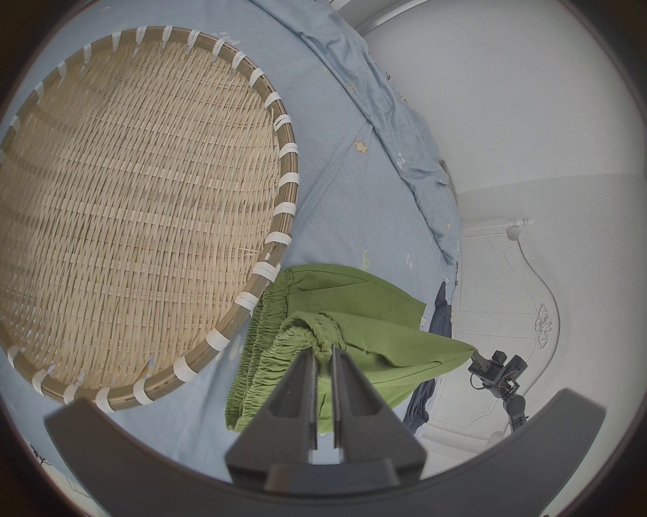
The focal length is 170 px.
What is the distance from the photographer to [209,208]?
0.436 feet

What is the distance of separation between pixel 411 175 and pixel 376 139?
0.154m

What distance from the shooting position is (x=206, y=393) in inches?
4.85

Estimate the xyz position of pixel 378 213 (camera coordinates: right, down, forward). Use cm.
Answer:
(11.4, -9.3, 34.3)

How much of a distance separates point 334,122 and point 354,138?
0.181 feet

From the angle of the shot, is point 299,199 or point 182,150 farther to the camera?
point 299,199

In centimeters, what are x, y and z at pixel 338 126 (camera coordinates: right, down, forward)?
(2.9, -24.8, 27.7)

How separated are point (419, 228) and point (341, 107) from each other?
1.351ft

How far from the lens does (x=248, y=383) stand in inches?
5.47

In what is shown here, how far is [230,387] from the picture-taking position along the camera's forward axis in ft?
0.460

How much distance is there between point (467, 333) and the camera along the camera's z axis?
756mm

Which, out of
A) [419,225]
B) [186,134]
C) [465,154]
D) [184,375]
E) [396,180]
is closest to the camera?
[184,375]

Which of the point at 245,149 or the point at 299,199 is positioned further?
the point at 299,199

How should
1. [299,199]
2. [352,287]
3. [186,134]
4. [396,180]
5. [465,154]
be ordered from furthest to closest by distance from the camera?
1. [465,154]
2. [396,180]
3. [352,287]
4. [299,199]
5. [186,134]

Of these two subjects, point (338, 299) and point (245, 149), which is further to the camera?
point (338, 299)

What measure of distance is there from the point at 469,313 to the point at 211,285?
1.202 m

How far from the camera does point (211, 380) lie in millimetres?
129

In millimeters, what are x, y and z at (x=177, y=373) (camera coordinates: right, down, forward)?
(-73, 58, 61)

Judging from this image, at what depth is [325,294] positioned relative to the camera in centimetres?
22.5

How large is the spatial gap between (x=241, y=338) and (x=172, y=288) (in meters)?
0.081

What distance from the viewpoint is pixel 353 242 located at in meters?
0.281

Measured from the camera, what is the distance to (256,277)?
10.0cm

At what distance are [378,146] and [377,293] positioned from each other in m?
0.352
